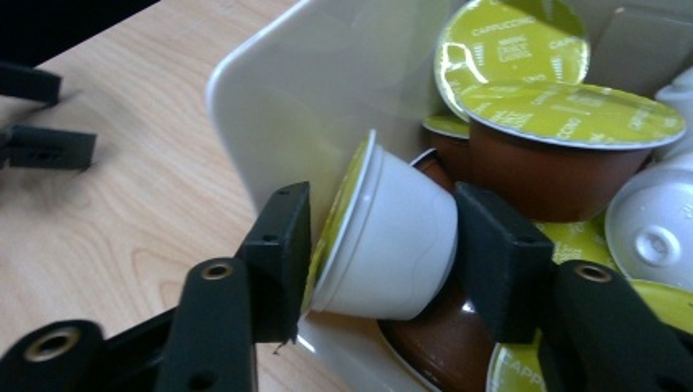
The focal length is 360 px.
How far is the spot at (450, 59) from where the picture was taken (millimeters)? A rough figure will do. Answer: 135 mm.
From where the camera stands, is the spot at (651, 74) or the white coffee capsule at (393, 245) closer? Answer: The white coffee capsule at (393, 245).
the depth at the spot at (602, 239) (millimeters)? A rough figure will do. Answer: 103 mm.
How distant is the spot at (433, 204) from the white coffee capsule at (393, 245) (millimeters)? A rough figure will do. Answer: 13 mm.
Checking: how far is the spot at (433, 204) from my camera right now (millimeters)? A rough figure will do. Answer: 81 mm.
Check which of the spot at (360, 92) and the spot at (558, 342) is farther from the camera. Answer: The spot at (360, 92).
